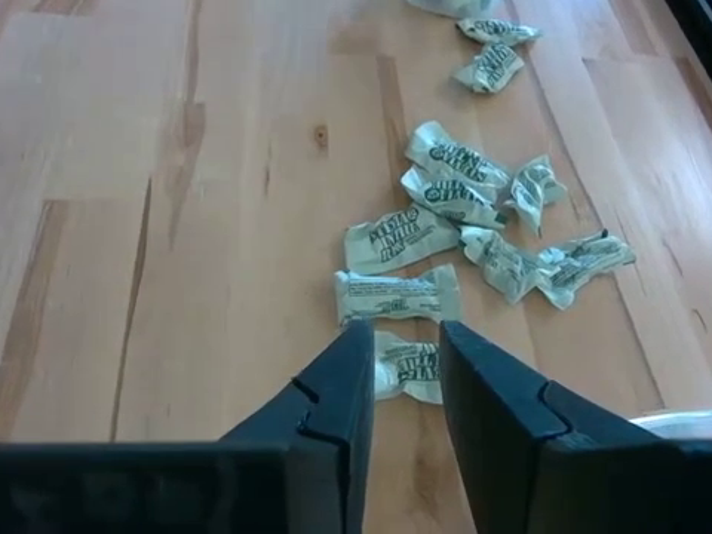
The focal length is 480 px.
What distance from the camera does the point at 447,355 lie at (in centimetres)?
9.9

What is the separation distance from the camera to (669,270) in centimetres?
24.6

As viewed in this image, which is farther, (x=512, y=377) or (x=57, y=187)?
(x=57, y=187)

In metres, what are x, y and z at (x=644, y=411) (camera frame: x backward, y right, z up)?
(-0.208, 0.127, -0.064)

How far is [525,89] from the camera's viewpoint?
11.70 inches

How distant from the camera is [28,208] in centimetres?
21.9

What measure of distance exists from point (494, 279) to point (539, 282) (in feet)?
0.066

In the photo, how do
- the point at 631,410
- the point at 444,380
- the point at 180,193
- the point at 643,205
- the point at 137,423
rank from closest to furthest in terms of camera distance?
the point at 444,380
the point at 137,423
the point at 631,410
the point at 180,193
the point at 643,205

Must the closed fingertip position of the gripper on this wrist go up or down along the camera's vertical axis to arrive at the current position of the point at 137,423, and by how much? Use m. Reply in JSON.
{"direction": "down", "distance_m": 0.041}

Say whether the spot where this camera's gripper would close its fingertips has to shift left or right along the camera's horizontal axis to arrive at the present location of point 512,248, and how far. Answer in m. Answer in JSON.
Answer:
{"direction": "right", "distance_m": 0.063}

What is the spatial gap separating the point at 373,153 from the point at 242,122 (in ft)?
0.233

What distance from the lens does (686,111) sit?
30.8 cm

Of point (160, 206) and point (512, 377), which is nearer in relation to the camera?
point (512, 377)

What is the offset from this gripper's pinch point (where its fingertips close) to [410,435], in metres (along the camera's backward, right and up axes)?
(-0.083, 0.008, -0.049)

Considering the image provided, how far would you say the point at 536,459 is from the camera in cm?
6.2

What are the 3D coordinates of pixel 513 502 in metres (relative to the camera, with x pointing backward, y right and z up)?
(-0.069, 0.023, -0.034)

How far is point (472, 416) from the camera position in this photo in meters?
0.084

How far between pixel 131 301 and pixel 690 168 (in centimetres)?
31.6

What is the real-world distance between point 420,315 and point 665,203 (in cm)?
16.9

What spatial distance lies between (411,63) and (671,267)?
18.8cm

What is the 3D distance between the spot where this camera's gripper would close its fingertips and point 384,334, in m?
0.095

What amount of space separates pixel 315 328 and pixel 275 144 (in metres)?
0.103

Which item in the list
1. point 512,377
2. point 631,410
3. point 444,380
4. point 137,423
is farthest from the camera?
point 631,410

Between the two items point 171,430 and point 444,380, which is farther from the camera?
point 171,430

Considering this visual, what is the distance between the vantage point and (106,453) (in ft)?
0.115

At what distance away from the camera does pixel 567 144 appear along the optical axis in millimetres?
279

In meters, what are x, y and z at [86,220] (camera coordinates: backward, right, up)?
(-0.220, -0.121, 0.021)
